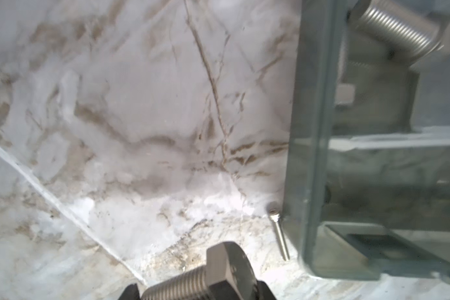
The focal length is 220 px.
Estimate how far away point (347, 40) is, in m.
0.133
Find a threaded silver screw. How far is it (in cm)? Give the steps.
Position in the image: (378, 16)
Opposite edges: (355, 4), (436, 45)
Size in pixels = √((436 − 355)² + (45 − 4)²) = 91 px
Real size ≈ 4.5 cm
Distance = focal length × real size ÷ size in pixels = 220 × 4.5 ÷ 91 = 10.9 cm
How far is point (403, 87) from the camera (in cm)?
13.5
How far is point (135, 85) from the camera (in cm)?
14.3
